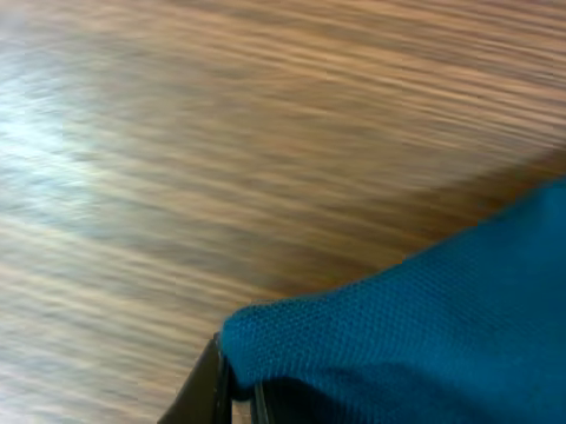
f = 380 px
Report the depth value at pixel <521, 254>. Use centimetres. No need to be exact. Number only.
9
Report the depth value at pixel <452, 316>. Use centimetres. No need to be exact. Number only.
9
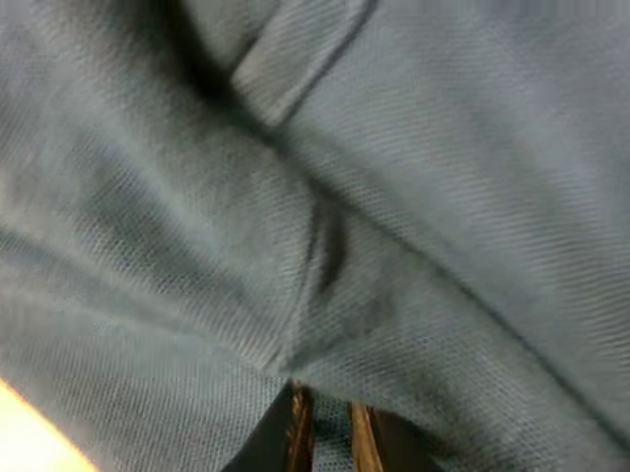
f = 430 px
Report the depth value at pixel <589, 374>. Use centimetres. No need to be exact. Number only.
8
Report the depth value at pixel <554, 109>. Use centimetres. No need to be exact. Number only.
8
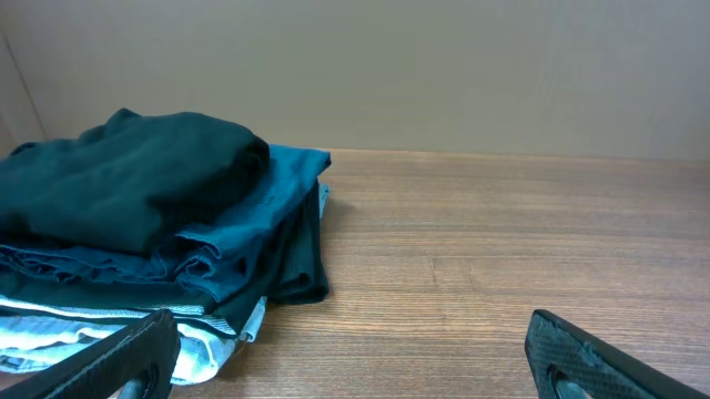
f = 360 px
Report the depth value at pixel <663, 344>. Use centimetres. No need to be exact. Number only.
29
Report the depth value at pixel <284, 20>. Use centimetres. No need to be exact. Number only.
51
